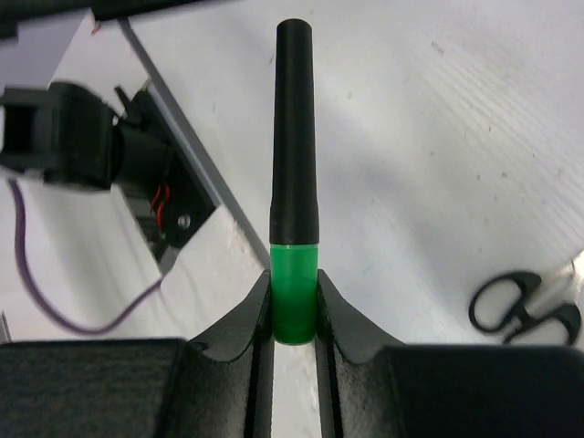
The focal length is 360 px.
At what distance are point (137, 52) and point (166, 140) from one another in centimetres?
15.0

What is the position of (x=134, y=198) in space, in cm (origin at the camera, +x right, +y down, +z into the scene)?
(-20.2, -3.2, 43.9)

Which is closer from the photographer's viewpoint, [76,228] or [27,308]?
[76,228]

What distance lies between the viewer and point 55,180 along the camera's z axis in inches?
11.70

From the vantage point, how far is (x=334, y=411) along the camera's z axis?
64 mm

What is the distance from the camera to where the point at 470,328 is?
24.2 centimetres

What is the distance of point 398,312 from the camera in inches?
10.59

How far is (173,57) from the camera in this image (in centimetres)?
42.1

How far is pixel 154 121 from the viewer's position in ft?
1.348

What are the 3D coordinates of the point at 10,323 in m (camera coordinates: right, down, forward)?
(-0.498, 0.171, 0.612)

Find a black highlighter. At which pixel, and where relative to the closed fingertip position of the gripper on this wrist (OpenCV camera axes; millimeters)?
(295, 173), offset (0, -34, -33)

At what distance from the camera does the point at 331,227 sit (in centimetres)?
30.2

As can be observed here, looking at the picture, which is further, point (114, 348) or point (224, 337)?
point (224, 337)

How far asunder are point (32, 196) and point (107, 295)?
0.264 metres

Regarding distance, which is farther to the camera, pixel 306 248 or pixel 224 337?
pixel 306 248

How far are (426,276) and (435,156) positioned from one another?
0.285ft

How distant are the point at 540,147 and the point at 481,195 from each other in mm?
45

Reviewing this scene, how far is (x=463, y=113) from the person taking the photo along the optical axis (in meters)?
0.251
